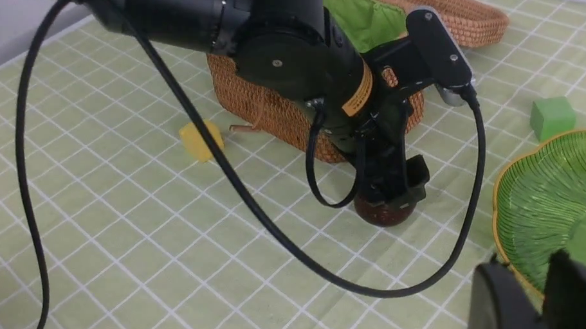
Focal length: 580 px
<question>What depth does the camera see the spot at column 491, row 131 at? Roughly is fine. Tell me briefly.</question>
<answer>Roughly 27 inches.</answer>
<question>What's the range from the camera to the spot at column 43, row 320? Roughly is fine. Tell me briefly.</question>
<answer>22 inches from the camera.</answer>
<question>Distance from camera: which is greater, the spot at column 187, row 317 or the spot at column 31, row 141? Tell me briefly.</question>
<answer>The farther one is the spot at column 31, row 141.</answer>
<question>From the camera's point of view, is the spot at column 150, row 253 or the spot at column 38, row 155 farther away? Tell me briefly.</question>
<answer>The spot at column 38, row 155 sits farther back.</answer>
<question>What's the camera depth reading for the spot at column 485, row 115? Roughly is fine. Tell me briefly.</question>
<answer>Approximately 27 inches.</answer>
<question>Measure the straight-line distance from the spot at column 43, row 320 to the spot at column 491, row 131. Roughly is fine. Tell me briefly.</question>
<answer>~20 inches</answer>
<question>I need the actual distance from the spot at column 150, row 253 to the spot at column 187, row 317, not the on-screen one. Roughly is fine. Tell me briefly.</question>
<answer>Roughly 4 inches in a straight line.</answer>
